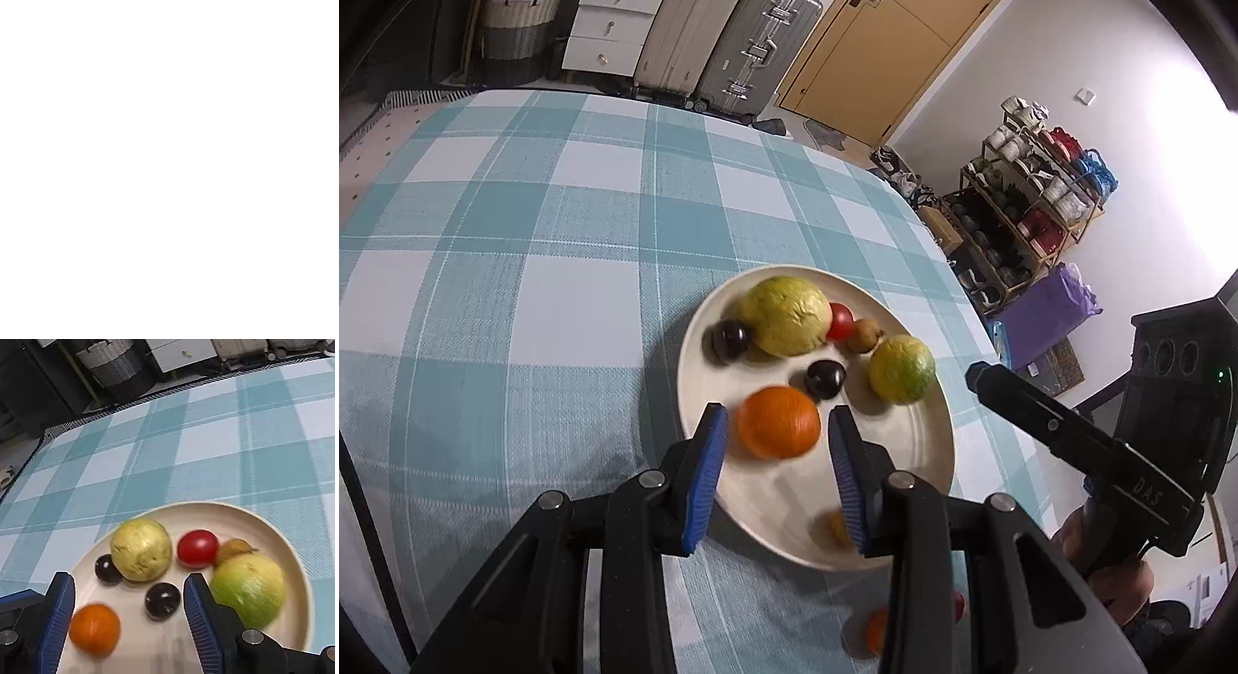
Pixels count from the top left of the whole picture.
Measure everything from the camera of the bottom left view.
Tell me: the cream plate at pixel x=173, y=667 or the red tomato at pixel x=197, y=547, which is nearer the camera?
cream plate
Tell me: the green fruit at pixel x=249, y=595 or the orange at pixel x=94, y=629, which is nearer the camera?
green fruit
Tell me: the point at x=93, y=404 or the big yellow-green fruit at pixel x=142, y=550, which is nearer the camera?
big yellow-green fruit at pixel x=142, y=550
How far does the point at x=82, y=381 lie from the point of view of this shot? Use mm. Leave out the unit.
1901
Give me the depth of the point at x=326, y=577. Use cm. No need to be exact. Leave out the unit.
18
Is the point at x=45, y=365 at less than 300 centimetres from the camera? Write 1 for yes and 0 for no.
1
